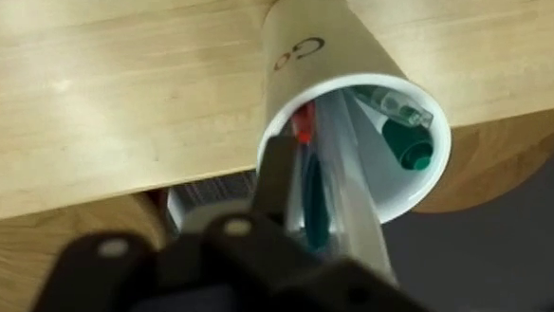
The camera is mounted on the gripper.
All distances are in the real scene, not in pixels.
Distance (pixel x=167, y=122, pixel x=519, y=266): 35.3 in
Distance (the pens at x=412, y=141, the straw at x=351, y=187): 2.2 in
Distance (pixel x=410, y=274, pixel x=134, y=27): 37.6 in
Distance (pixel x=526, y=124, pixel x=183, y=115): 23.0 in
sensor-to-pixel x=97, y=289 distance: 4.1 in
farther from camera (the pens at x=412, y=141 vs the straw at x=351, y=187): The pens
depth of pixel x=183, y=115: 17.8 in
